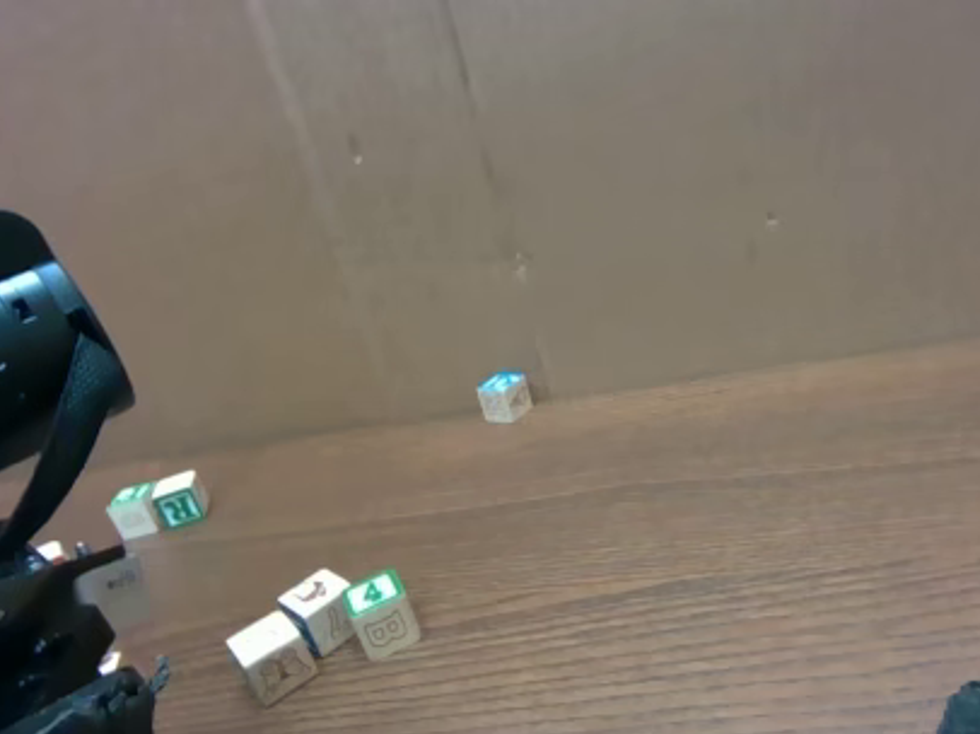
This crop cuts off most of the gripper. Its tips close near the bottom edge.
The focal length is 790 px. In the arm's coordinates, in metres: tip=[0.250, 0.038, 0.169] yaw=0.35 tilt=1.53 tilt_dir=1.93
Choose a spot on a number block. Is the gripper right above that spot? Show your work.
Number block: pixel (377, 607)
Spot straight below the gripper: below the image
Offset right in the image ≈ -0.136 m
Offset up in the image ≈ 0.242 m
Image right, in the arm's axes = (cos(yaw), sin(yaw)) = (cos(0.35), sin(0.35)) = (0.939, 0.343)
Image up, in the arm's axes = (-sin(yaw), cos(yaw)) = (-0.343, 0.939)
Move = offset right × image right + offset up × image up = -0.136 × (0.939, 0.343) + 0.242 × (-0.343, 0.939) = (-0.211, 0.181) m
New position = tip + move = (0.250, 0.038) + (-0.211, 0.181) = (0.039, 0.219) m
Distance to move = √((-0.211)² + 0.181²) = 0.278 m
Lined up (within 0.02 m)? 0.278 ≥ 0.02, so no
